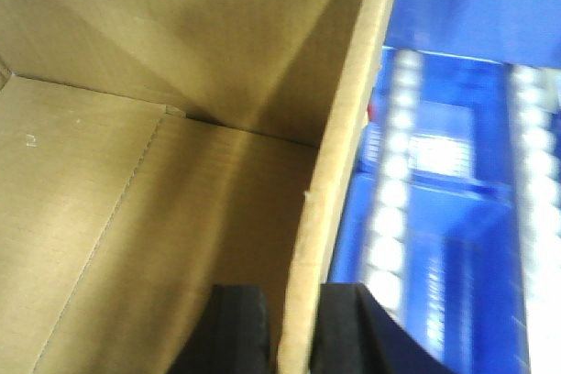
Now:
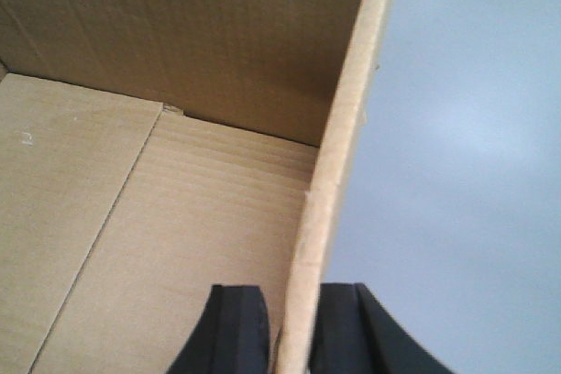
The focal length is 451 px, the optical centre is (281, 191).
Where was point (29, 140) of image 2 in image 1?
[33, 142]
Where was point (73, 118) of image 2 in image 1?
[76, 120]
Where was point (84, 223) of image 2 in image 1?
[87, 224]
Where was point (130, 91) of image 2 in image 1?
[132, 93]
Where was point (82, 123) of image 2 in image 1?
[85, 125]
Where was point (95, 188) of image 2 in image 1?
[98, 189]
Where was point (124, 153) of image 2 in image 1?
[126, 155]
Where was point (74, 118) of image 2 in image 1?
[77, 120]
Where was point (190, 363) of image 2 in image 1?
on the gripper
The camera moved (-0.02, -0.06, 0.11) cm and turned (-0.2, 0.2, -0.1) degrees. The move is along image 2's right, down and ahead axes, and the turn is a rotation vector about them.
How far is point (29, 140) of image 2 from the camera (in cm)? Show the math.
Match in image 1: (33, 142)
Lens distortion: small
Without the rotation = (33, 142) rotated by (0.2, -0.2, 0.1) degrees = (31, 140)
Parallax in x = 31 - 29 = 2 px, too small to triangulate
Depth ≈ 34.0 cm
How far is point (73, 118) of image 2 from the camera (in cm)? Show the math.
Match in image 1: (76, 120)
Lens distortion: small
Without the rotation = (76, 120) rotated by (0.2, -0.2, 0.1) degrees = (74, 118)
Parallax in x = 74 - 73 = 1 px, too small to triangulate
Depth ≈ 34.8 cm
